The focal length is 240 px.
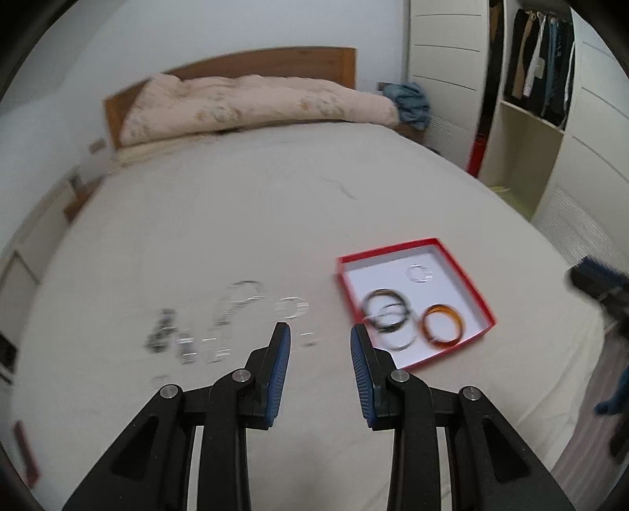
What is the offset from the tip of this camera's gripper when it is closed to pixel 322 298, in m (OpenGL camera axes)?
(0.006, -0.014, -0.252)

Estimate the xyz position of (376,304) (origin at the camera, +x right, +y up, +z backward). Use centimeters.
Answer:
(9.1, -5.8, -37.1)

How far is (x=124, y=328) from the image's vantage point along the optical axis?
0.328m

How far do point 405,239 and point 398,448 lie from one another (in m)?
0.474

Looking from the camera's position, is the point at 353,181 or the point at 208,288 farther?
the point at 353,181

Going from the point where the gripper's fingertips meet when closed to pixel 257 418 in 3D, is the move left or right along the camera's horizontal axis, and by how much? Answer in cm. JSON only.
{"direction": "left", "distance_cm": 1.8}

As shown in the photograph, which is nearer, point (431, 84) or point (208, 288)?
point (208, 288)

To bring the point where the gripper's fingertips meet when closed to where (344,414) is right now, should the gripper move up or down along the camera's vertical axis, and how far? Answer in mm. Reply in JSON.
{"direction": "down", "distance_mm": 146}

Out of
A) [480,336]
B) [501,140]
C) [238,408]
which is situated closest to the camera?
[238,408]

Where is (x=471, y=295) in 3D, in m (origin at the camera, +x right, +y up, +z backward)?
(0.257, -0.046, -0.346)

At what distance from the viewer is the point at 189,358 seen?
304 millimetres

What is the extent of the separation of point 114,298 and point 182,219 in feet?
0.896

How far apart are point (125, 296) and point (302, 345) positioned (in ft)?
1.253

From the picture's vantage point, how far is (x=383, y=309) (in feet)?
1.189

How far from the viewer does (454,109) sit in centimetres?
117.8

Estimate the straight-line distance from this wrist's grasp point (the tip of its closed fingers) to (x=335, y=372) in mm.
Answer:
199

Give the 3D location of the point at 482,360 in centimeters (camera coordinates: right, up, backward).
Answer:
(25.1, -14.3, -29.0)

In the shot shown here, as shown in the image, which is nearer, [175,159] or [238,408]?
[238,408]

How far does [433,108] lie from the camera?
1.350 meters

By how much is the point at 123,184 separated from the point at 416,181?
1.226 m

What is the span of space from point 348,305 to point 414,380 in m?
0.301

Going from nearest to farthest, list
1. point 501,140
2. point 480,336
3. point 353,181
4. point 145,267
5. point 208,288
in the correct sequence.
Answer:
point 480,336
point 208,288
point 145,267
point 353,181
point 501,140

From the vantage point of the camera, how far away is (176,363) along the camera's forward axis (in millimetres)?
296

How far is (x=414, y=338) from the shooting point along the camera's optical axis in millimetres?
326

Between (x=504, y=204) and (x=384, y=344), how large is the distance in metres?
0.699

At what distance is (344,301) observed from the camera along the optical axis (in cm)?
37.8

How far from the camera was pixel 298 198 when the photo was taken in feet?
1.949
